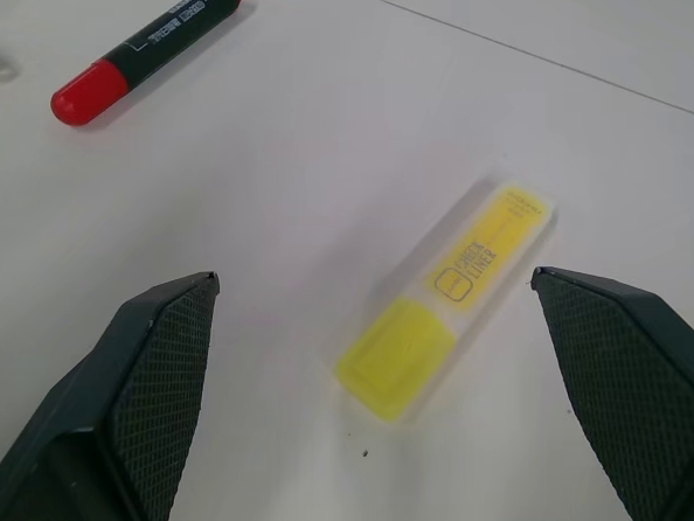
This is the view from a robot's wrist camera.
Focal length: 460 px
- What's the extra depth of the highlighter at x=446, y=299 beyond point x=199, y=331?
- The highlighter at x=446, y=299 is 0.076 metres farther back.
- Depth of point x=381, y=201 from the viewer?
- I'd estimate 0.193 metres.
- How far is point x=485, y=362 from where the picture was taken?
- I'd say 0.156 metres.
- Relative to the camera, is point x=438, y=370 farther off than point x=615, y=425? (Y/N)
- Y
